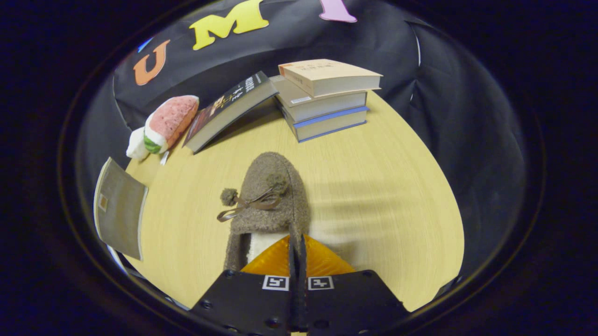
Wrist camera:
Distance (the pale wooden tabletop seen at (382,196), the stacked books seen at (322,98)): 8.2 inches
nearest pick (the stacked books seen at (322,98), the point at (399,91)): the stacked books seen at (322,98)
the pale wooden tabletop seen at (382,196) depth: 7.4 inches
the point at (411,132) range from camera: 10.7 inches
the point at (232,160) distance from viewpoint: 10.7 inches
